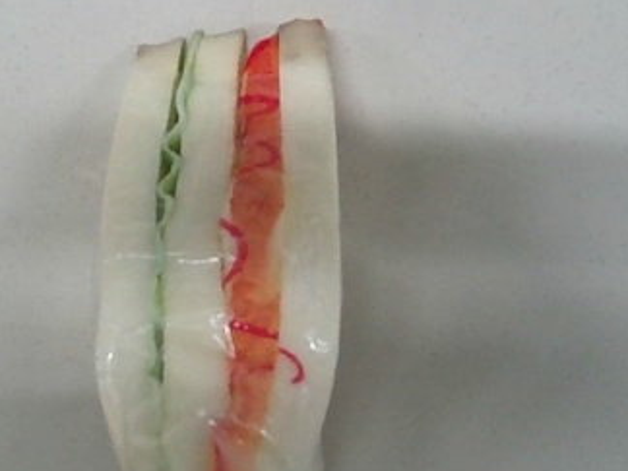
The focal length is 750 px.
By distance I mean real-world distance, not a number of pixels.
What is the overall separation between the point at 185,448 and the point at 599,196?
5.25 inches

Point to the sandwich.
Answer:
[221,282]

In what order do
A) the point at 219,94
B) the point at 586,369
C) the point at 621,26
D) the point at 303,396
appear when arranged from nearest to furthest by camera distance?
the point at 303,396
the point at 219,94
the point at 621,26
the point at 586,369

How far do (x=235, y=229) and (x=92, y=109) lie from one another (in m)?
0.074

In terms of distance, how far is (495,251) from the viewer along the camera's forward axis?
208mm

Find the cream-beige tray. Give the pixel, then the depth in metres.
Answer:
(611, 165), 0.202 metres

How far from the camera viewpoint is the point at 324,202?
0.146 m

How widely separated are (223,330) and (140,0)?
0.313 ft

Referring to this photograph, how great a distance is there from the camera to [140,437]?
0.129 metres

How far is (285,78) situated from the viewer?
0.562 feet

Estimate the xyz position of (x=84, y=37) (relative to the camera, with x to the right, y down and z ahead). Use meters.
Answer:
(-0.058, -0.050, 0.187)

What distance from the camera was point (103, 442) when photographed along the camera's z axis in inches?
8.67

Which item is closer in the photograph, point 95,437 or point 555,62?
point 555,62

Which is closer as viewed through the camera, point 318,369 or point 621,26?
point 318,369

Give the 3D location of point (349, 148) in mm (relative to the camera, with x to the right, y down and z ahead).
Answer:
(9, -23, 198)

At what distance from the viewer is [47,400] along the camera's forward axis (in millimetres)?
215

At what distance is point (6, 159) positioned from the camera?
19.4 centimetres

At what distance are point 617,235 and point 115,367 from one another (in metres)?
0.141

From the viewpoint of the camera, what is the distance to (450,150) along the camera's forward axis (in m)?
0.199
